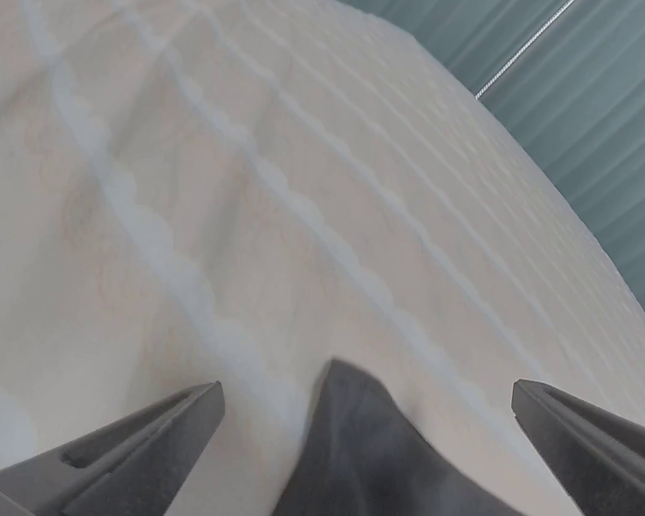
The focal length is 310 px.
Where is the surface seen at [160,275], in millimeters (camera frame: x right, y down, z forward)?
(-60, 7, 111)

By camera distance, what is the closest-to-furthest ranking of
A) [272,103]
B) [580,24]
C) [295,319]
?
[295,319] < [272,103] < [580,24]

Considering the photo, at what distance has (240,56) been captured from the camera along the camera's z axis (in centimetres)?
22.3

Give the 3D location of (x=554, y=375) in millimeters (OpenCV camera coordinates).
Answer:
(195, 106, 219)

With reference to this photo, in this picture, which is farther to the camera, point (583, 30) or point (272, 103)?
point (583, 30)

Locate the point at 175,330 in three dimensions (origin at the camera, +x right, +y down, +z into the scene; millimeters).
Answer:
(-51, 25, 104)

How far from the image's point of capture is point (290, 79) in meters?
0.243

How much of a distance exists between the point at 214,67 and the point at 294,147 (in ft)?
0.284

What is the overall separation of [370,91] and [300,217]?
24.7 cm

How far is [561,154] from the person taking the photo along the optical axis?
0.993m

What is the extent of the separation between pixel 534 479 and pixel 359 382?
143 millimetres

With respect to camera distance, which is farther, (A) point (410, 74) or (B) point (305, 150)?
(A) point (410, 74)

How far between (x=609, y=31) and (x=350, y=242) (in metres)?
1.373

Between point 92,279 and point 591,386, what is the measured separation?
0.408m

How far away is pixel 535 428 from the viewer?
70 millimetres

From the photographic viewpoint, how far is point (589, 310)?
1.200ft

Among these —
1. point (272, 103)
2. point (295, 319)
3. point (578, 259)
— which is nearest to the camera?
point (295, 319)

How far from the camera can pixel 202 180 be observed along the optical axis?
14.2cm

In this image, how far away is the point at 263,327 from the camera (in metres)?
0.123

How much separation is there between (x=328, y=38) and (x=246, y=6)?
0.420ft

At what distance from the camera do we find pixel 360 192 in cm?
20.6

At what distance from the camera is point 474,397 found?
16.0 centimetres

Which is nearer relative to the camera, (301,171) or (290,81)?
(301,171)
